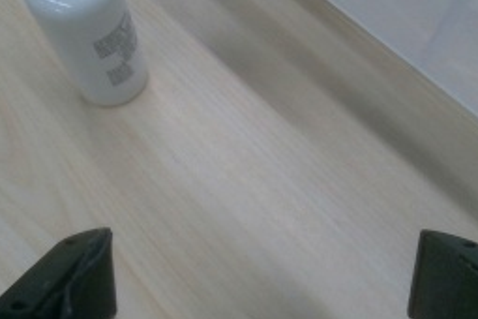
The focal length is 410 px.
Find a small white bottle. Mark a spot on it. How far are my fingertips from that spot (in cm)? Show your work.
Where the fingertips would meet: pixel (256, 246), depth: about 11.2 cm
Small white bottle: pixel (85, 23), depth: about 12.9 cm
Ahead = object depth - fingertip depth = 12.9 - 11.2 = 1.7 cm
Right of the fingertips: about -5.3 cm
Down from the fingertips: about -7.0 cm
Distance = sqrt(ahead^2 + right^2 + down^2) = sqrt(1.7^2 + (-5.3)^2 + (-7.0)^2) = 8.9 cm
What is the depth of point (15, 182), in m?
0.164
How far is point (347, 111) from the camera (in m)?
0.167
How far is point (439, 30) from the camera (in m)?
0.177
